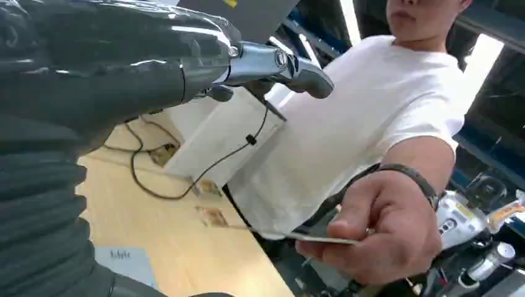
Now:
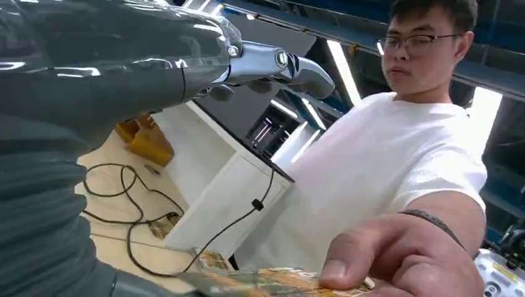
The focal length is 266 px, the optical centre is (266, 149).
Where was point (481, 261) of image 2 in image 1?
[447, 201]
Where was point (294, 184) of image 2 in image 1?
[286, 123]
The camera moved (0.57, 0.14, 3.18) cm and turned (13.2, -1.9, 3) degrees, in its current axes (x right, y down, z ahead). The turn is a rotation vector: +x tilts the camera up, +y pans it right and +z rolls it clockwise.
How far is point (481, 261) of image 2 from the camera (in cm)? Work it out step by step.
Same point in image 1: (447, 201)
Lens distortion: small
Corrected for the turn = (447, 201) rotated by (-13.2, 1.9, -3) degrees = (479, 260)
Parallax in x = 479 − 481 = -2 px, too small to triangulate
Estimated depth ≈ 152.6 cm
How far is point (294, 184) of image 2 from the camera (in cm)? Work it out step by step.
Same point in image 1: (286, 123)
Lens distortion: small
Corrected for the turn = (286, 123) rotated by (-13.2, 1.9, -3) degrees = (295, 183)
Parallax in x = 295 − 294 = 1 px, too small to triangulate
Estimated depth ≈ 70.4 cm
